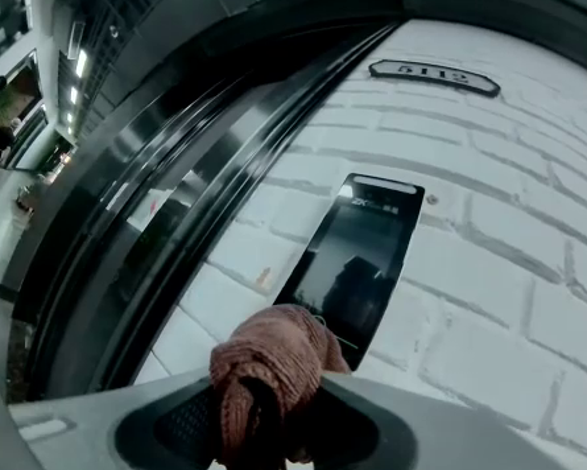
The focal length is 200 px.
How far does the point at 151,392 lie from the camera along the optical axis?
5.0 centimetres

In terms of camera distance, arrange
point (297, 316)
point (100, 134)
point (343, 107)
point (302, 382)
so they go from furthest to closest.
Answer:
point (100, 134), point (343, 107), point (297, 316), point (302, 382)

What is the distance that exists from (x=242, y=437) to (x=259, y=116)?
1.165 feet

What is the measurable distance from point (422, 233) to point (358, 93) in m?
0.306

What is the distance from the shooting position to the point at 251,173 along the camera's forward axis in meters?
0.254

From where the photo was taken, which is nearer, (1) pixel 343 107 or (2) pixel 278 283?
(2) pixel 278 283

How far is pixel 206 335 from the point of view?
0.548ft

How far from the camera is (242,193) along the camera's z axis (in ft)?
0.804

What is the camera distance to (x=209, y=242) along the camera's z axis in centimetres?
21.9

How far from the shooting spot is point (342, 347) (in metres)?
0.113

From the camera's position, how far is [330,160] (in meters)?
0.250

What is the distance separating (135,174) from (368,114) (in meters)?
1.100

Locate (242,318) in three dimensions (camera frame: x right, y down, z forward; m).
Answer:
(-0.047, 0.077, 0.168)

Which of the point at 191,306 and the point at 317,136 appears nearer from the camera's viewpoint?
the point at 191,306

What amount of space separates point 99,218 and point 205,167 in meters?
1.086

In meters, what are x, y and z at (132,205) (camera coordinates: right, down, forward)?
(-0.784, -0.175, 0.811)

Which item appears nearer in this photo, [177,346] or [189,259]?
[177,346]

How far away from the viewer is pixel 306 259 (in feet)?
0.509

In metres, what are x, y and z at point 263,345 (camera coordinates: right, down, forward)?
(-0.011, 0.043, 0.070)

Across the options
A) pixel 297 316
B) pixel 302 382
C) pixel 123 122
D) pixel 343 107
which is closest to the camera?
pixel 302 382

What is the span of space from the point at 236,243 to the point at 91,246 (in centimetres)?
97.2

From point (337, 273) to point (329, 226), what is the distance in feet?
0.141

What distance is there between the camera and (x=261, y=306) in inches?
6.70
